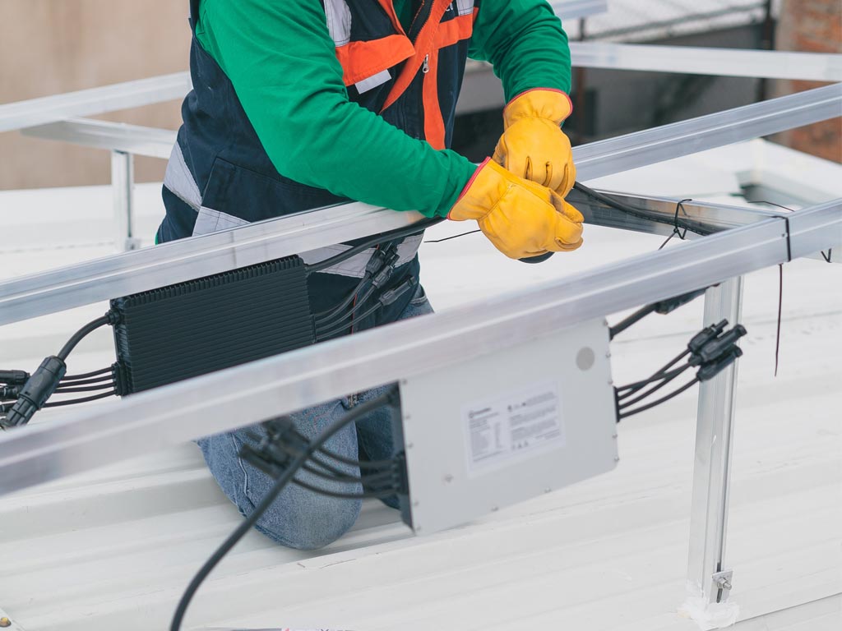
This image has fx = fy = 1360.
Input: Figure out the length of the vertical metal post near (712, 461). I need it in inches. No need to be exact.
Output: 20
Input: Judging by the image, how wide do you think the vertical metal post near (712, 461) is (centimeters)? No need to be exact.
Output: 5
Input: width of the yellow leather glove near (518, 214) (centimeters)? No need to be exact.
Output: 12
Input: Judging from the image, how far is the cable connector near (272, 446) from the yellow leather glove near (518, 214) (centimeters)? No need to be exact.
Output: 65
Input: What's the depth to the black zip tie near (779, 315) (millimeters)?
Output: 2109
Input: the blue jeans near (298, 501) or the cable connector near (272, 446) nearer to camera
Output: cable connector
